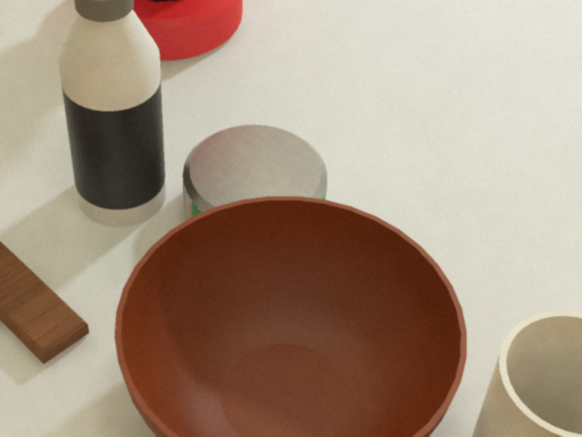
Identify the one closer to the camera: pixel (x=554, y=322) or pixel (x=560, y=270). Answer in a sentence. Pixel (x=554, y=322) is closer to the camera.
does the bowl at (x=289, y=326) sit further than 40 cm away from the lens Yes
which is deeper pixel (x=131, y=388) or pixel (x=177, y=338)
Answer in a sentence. It's pixel (x=177, y=338).
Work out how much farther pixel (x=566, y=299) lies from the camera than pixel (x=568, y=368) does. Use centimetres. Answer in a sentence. That's about 9.9 cm.
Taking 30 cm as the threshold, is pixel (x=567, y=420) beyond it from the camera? Yes
